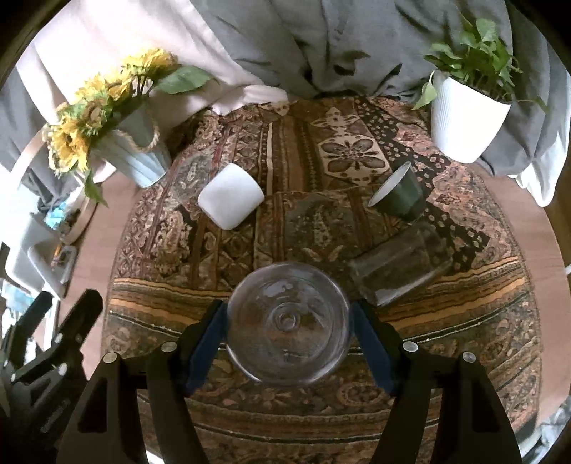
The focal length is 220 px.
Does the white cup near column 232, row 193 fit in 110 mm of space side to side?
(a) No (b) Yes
(b)
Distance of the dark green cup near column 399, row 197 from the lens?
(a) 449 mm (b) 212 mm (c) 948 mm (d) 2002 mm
(b)
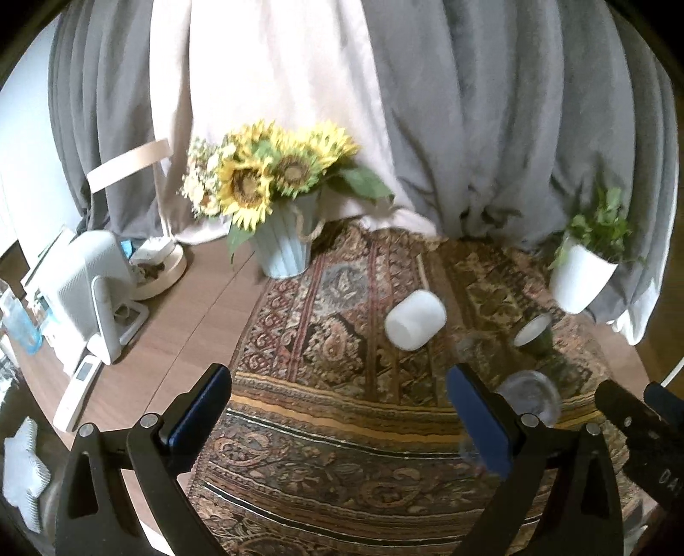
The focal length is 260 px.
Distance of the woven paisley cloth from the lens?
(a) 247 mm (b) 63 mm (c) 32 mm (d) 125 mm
(a)
